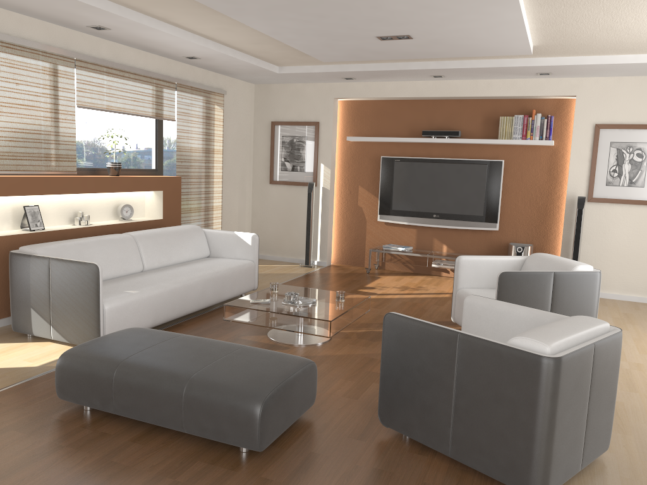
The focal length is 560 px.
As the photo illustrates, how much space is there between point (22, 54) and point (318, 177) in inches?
159

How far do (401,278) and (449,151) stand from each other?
176cm

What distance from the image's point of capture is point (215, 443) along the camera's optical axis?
9.14 feet

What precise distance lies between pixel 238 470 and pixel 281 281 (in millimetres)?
4222

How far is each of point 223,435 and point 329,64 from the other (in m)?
5.09

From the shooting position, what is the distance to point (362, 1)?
3.82 metres

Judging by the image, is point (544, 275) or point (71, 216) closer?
point (544, 275)

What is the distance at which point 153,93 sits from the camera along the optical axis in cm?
605

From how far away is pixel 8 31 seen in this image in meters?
4.46

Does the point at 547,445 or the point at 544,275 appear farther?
the point at 544,275

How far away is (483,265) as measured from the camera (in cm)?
493

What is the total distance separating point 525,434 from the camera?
7.66 ft

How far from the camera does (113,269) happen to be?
475 cm

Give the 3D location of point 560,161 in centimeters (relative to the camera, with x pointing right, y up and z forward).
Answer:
(287, 98, 679)

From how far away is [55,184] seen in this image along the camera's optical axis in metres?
4.89

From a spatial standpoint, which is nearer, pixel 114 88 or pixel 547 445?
pixel 547 445

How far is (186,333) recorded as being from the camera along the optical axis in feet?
14.9

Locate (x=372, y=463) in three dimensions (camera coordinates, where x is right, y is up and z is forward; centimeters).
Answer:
(23, -105, 265)

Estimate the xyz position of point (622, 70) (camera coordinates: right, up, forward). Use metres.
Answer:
(3.13, 1.80, 5.87)

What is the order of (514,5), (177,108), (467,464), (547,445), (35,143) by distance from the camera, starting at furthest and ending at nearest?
(177,108) > (35,143) > (514,5) > (467,464) > (547,445)

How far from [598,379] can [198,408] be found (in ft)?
6.10

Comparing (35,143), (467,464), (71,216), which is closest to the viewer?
(467,464)

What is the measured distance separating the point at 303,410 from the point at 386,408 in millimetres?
443
